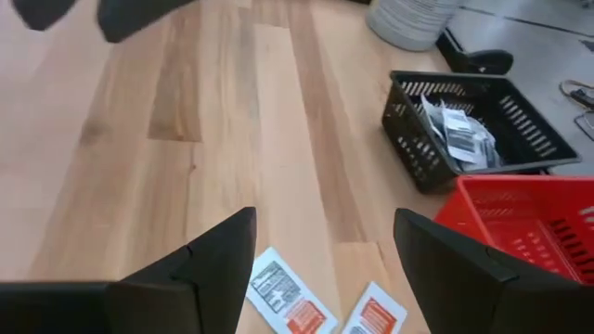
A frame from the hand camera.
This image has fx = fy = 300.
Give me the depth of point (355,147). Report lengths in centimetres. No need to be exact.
about 28 cm
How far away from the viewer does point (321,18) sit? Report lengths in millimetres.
about 395 mm
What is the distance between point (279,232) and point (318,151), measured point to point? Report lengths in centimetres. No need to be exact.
about 8 cm
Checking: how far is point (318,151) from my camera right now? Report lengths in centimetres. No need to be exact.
about 26 cm
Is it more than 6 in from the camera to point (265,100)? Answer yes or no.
yes
